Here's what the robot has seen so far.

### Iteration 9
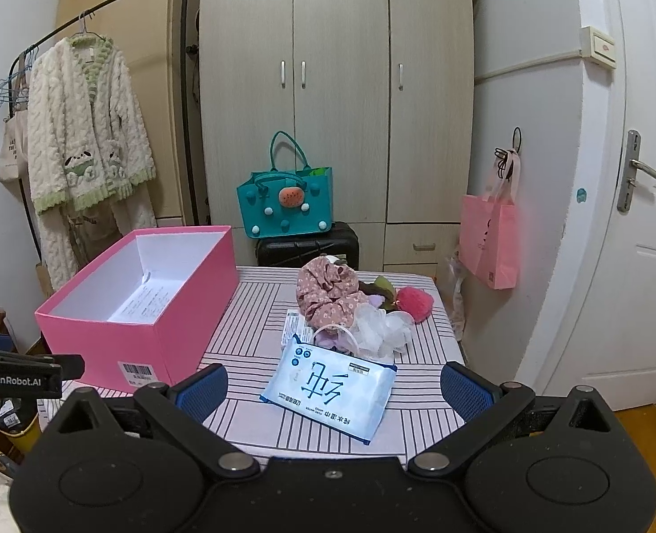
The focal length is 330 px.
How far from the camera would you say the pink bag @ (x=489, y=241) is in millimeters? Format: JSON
{"answer_mm": 927}
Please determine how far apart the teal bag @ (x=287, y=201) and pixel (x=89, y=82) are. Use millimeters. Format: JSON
{"answer_mm": 848}

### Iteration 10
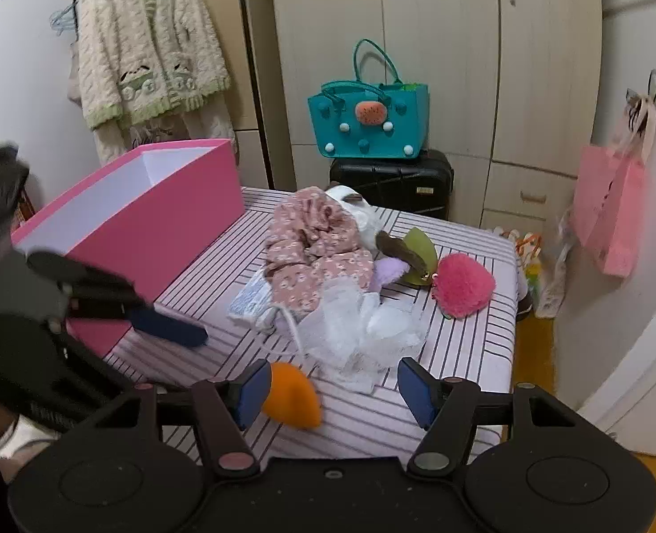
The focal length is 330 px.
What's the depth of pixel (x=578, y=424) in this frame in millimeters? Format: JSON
{"answer_mm": 59}
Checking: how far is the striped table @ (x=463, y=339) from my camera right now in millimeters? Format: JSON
{"answer_mm": 252}

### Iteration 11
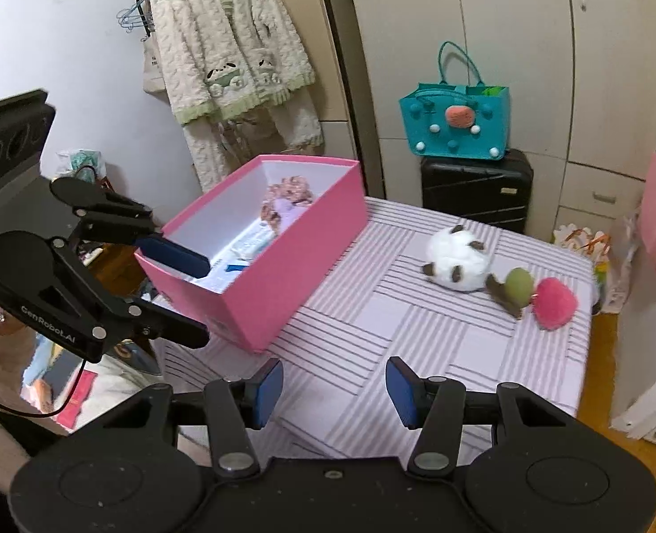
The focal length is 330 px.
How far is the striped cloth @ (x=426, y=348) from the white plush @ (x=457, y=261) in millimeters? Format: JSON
{"answer_mm": 101}
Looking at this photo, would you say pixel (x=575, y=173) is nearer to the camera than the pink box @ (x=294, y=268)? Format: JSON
{"answer": false}
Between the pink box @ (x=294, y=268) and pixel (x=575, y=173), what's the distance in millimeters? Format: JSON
{"answer_mm": 1037}
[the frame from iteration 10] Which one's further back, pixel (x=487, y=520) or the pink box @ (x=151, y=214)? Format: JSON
{"answer": "pink box @ (x=151, y=214)"}
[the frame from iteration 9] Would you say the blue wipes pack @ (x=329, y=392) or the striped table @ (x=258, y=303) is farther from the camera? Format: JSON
{"answer": "striped table"}

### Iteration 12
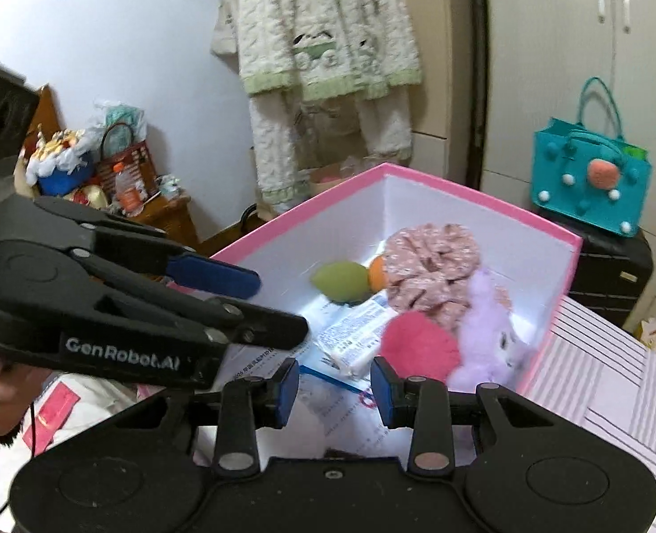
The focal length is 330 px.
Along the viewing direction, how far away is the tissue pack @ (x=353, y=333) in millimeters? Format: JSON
{"answer_mm": 238}
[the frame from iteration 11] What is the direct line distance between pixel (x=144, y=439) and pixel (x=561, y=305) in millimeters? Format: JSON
{"answer_mm": 377}
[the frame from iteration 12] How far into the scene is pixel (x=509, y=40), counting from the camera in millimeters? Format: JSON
{"answer_mm": 612}
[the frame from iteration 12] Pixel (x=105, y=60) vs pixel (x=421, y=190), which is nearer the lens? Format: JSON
{"answer": "pixel (x=421, y=190)"}
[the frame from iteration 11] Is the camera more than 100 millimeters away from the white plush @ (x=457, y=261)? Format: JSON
{"answer": true}
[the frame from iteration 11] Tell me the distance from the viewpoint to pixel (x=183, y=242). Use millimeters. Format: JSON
{"answer_mm": 460}
